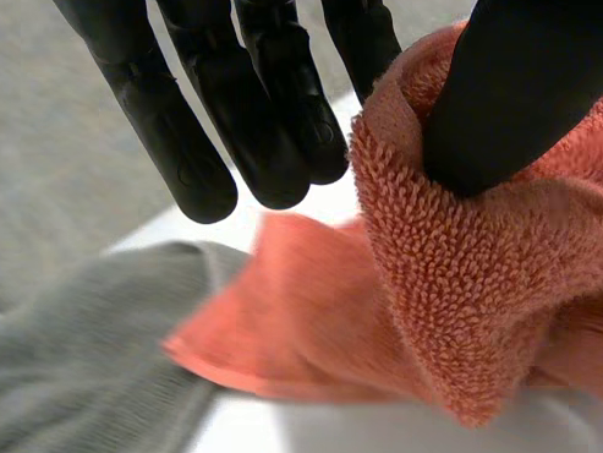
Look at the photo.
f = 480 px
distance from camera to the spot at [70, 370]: 336 mm
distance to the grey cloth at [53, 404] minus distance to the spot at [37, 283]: -399 mm
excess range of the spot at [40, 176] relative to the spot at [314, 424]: 444 mm
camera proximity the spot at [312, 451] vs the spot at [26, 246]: The spot at [312, 451]
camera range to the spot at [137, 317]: 330 mm
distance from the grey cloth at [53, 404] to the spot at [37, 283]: 456 mm
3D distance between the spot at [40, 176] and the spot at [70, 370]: 388 mm
